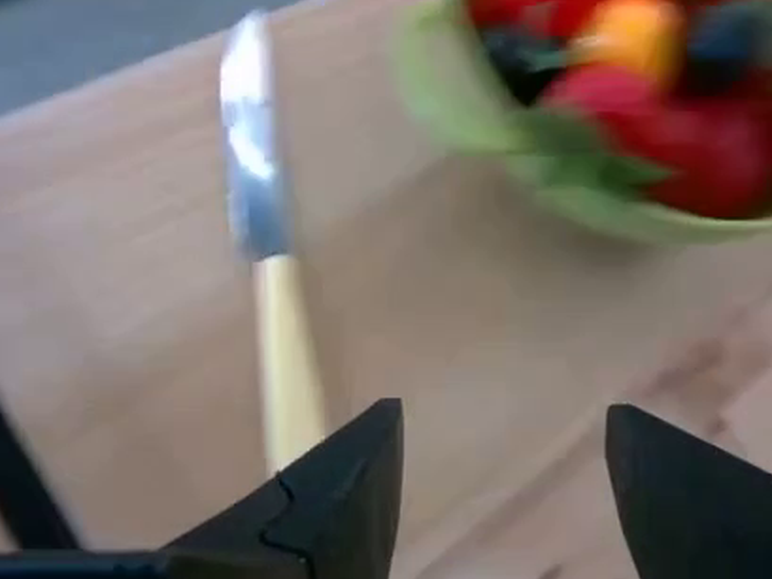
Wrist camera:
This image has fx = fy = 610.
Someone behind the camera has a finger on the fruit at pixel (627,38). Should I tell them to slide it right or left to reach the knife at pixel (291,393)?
Left
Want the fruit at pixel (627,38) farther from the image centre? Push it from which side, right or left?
Left
